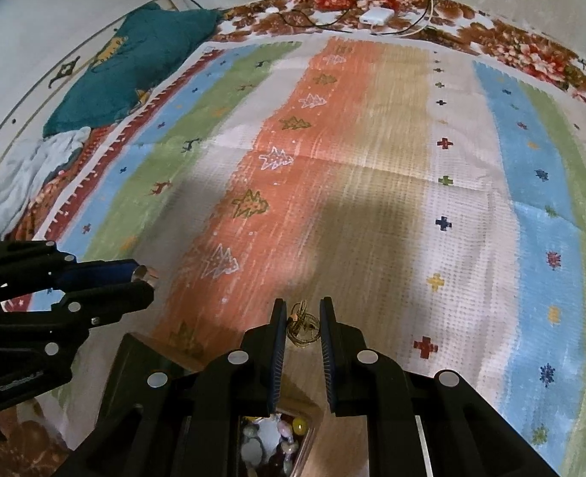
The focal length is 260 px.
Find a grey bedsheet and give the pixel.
Grey bedsheet not visible
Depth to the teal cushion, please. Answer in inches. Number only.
19.7
